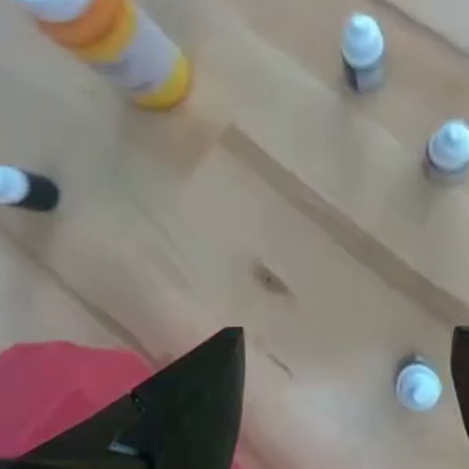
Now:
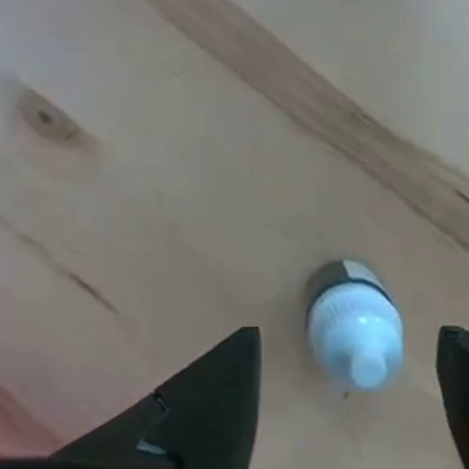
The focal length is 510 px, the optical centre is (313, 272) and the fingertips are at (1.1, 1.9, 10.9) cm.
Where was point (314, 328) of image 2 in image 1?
[401, 379]
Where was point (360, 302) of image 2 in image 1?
[419, 369]
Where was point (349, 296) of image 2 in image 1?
[415, 367]
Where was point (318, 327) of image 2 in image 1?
[403, 378]
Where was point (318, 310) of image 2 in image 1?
[402, 371]
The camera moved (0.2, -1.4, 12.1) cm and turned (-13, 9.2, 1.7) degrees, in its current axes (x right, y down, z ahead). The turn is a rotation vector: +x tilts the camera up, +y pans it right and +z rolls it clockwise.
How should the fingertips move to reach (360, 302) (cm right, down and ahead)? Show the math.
Same point in image 1: (419, 369)
Lens distortion: small
With the camera's turn undone = (419, 369) rotated by (13, -9.2, -1.7) degrees = (335, 249)
Disparity in y = 249 - 302 = -53 px
Pixels from centre = 249 - 272 = -23 px
Depth = (focal length * move down - pixels from centre * move ahead) / disparity = (510 * (-1.4) - (-23) * 12.1) / (-53) = (-714 - (-278.3)) / (-53) = -435.7 / (-53) = 8.2 cm
Right of the camera = (x - centre x) * depth / focal length = (360 - 313) * 8.2 / 510 = 0.8 cm
Down from the camera = (y - centre y) * depth / focal length = (302 - 272) * 8.2 / 510 = 0.5 cm
From the fingertips = (right, down, depth) - fingertips = (0.8, 0.5, 8.2) - (1.1, 1.9, 10.9) = (-0.3, -1.4, -2.7) cm
Between the fingers? no
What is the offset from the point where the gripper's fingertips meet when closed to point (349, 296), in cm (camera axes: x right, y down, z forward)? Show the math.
Same point in image 1: (415, 367)
Lens distortion: small
With the camera's turn undone = (415, 367) rotated by (13, -9.2, -1.7) degrees = (332, 248)
Disparity in y = 248 - 296 = -48 px
Pixels from centre = 248 - 272 = -24 px
Depth = (focal length * move down - pixels from centre * move ahead) / disparity = (510 * (-1.4) - (-24) * 12.1) / (-48) = (-714 - (-290.4)) / (-48) = -423.6 / (-48) = 8.8 cm
Right of the camera = (x - centre x) * depth / focal length = (349 - 313) * 8.8 / 510 = 0.6 cm
Down from the camera = (y - centre y) * depth / focal length = (296 - 272) * 8.8 / 510 = 0.4 cm
From the fingertips = (right, down, depth) - fingertips = (0.6, 0.4, 8.8) - (1.1, 1.9, 10.9) = (-0.5, -1.5, -2.1) cm
Between the fingers? no
